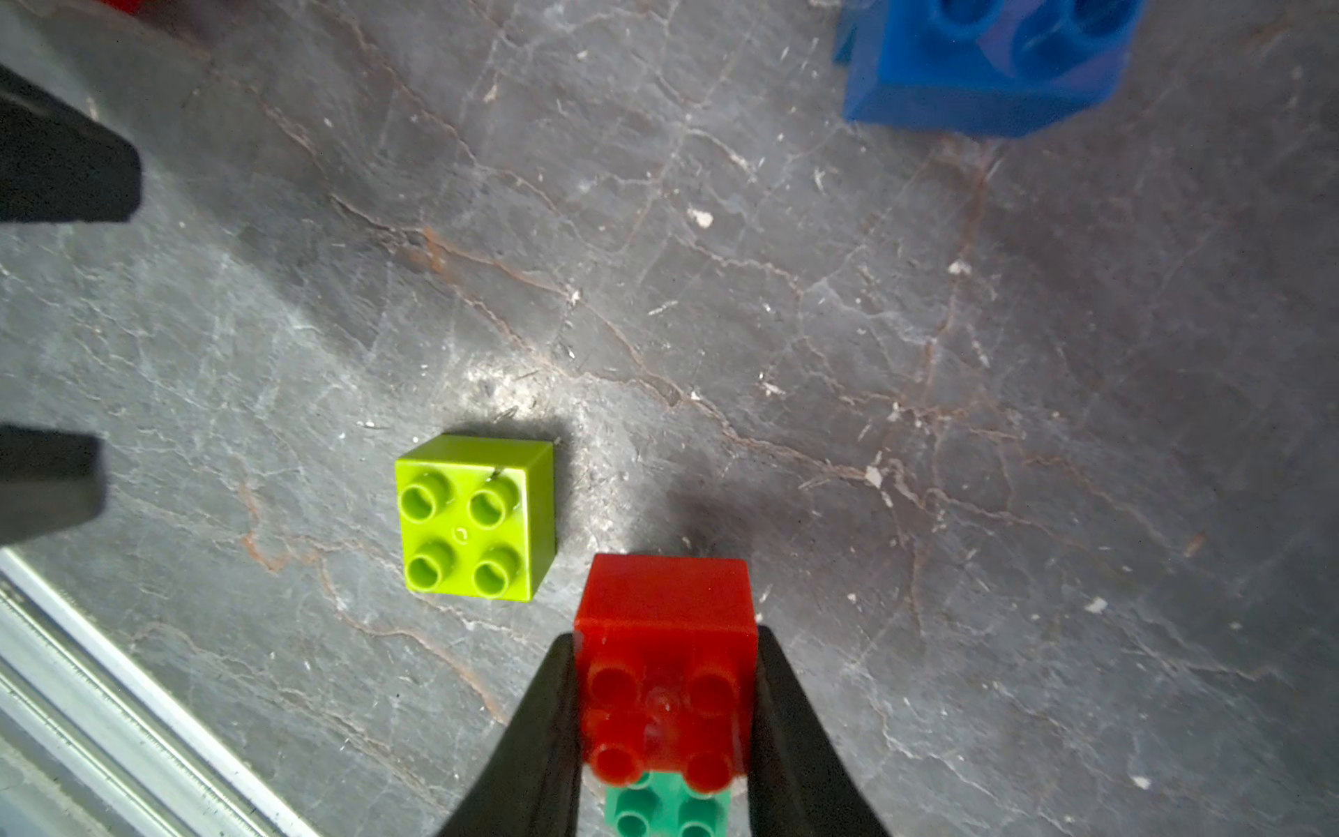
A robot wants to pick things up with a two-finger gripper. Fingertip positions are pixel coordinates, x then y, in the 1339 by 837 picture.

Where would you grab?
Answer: [[391, 497], [594, 513]]

